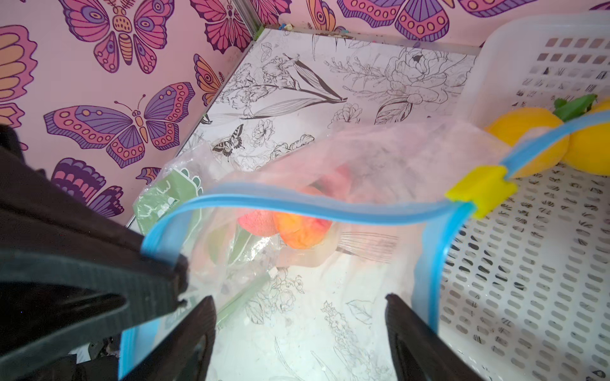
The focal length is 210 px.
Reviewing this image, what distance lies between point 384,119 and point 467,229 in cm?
19.5

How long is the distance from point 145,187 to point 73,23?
0.35 m

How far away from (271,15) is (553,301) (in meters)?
0.73

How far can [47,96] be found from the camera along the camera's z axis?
15.74 inches

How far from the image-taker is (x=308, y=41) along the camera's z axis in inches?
19.63

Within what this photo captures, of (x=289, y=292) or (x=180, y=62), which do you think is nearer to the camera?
(x=289, y=292)

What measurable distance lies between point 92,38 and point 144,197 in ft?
0.98

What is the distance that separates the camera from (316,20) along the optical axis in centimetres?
51.0

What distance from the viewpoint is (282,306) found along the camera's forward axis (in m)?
0.32

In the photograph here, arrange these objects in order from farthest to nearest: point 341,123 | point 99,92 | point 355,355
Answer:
point 99,92, point 341,123, point 355,355

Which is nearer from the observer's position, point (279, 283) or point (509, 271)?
point (509, 271)

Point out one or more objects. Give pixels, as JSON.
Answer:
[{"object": "smooth blue plastic zipper strip", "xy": [297, 205]}]

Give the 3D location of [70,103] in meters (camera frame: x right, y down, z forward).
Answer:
(-0.455, -0.154, 0.424)

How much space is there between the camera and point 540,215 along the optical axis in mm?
243

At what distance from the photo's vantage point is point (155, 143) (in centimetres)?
57.5

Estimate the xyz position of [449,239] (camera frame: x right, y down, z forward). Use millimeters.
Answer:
(61, 20, 87)

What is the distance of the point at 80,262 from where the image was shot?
0.193 feet

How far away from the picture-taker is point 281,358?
30.1cm
